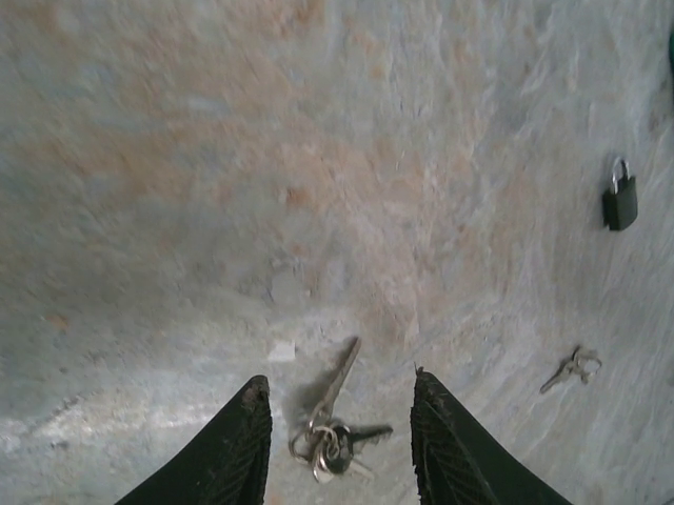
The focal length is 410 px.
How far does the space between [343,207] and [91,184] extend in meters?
0.083

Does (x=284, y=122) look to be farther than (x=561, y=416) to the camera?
No

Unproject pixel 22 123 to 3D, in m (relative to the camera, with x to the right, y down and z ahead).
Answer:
(-0.075, -0.031, 0.097)

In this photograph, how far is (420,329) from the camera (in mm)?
191

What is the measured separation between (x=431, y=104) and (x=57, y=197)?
0.142 meters

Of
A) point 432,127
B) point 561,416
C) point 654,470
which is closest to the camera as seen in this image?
point 432,127

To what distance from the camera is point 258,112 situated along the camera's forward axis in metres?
0.131

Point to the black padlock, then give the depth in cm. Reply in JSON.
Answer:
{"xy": [619, 200], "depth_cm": 27.8}

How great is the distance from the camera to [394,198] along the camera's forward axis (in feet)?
0.558

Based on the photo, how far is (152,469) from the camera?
0.413ft

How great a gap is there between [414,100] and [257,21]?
2.81 inches

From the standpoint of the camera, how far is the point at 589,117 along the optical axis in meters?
0.259

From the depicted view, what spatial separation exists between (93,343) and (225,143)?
0.225 feet

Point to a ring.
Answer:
[332, 437]

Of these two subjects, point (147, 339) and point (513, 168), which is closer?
point (147, 339)

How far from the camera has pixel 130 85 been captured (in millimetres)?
109

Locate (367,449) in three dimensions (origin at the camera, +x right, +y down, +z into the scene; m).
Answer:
(0.014, 0.086, 0.181)

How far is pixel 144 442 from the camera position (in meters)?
0.123

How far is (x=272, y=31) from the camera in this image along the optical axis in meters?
0.130
